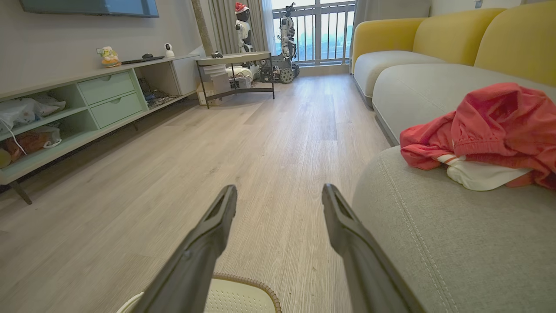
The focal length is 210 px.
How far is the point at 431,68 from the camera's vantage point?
118.6 centimetres

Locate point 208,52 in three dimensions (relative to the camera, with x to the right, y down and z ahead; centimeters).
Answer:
(-88.2, -133.5, 275.5)

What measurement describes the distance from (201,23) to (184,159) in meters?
2.084

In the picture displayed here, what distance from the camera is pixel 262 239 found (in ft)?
2.382

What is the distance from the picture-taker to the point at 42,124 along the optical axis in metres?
1.119

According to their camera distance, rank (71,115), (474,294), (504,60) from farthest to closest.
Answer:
(71,115) > (504,60) > (474,294)

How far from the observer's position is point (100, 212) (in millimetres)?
942

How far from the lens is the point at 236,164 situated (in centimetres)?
118.2

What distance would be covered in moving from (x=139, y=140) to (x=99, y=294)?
132.4cm

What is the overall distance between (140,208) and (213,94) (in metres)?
1.637

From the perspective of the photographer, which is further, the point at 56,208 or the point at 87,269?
the point at 56,208

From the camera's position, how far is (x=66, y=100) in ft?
4.194

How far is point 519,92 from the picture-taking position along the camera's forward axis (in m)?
0.246

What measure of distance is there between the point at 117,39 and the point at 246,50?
1582 mm

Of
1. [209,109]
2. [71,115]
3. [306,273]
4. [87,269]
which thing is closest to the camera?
[306,273]

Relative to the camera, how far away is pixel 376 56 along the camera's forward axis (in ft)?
6.412

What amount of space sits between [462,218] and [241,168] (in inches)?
38.58

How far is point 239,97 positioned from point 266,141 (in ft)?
4.572

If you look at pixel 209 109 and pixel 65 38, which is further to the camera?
pixel 209 109

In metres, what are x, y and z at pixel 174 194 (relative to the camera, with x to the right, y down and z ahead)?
(-0.478, 0.176, 1.001)

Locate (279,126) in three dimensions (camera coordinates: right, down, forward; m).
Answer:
(0.015, -0.225, 1.632)

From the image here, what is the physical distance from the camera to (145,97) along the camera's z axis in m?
1.851

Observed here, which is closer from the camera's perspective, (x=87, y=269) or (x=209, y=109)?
(x=87, y=269)
